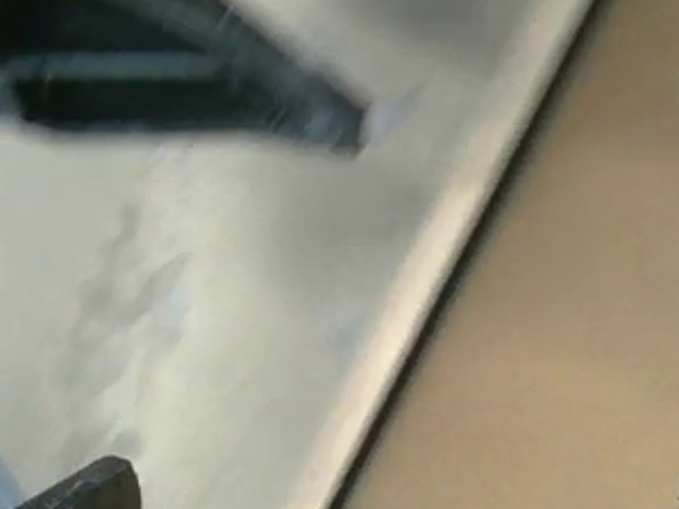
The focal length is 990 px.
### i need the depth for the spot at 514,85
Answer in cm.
The depth is 25.8 centimetres.

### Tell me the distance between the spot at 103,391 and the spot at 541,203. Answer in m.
~0.260 metres

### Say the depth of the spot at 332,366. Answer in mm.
Depth: 321 millimetres.

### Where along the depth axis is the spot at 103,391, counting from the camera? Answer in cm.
Maybe 44.5 centimetres.

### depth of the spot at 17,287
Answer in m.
That's 0.530 metres.

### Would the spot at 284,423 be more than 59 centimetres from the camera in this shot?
no

